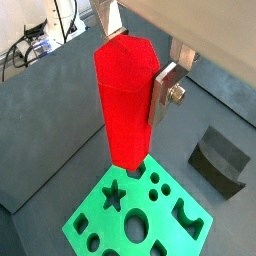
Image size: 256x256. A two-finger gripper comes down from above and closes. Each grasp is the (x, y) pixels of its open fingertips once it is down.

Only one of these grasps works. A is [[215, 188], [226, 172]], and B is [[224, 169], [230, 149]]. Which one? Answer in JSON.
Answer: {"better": "A", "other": "misses"}

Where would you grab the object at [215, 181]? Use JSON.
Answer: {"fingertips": [[200, 177], [218, 165]]}

